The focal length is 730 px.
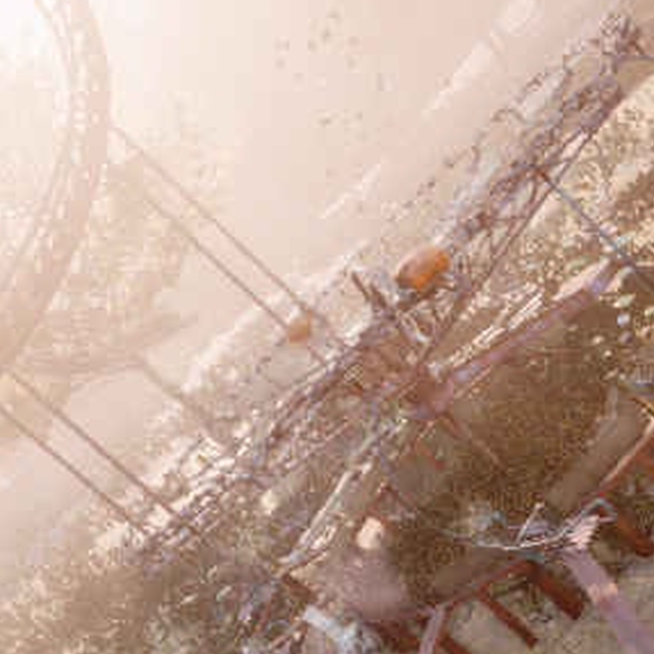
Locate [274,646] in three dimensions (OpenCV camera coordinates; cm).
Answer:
(-94, 570, 1212)

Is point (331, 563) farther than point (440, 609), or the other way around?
point (331, 563)

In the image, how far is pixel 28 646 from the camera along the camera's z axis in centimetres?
2916

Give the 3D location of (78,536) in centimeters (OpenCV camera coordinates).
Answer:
(-1340, 1134, 3663)

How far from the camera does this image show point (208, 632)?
18.5 metres

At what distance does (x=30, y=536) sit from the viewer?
144 ft

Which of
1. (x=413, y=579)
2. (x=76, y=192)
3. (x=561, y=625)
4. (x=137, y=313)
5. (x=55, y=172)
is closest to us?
(x=561, y=625)

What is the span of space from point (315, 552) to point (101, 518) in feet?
84.6

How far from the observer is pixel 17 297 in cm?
1852

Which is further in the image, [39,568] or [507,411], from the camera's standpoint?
[39,568]

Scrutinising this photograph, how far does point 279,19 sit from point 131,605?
2191 inches

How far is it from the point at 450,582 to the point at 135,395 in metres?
58.4

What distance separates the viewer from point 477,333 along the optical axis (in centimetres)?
1756

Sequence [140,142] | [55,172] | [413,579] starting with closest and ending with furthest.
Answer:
[413,579] < [55,172] < [140,142]

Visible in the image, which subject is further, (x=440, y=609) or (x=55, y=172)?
(x=55, y=172)

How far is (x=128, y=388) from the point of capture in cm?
7618

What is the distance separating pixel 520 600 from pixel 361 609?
2192mm

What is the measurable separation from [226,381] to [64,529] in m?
13.4

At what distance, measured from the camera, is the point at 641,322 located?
12292 millimetres

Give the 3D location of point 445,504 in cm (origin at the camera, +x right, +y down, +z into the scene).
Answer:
(202, 319, 1266)

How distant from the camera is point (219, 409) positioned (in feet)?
135

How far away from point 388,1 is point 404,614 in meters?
58.9

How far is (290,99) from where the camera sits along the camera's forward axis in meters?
70.8
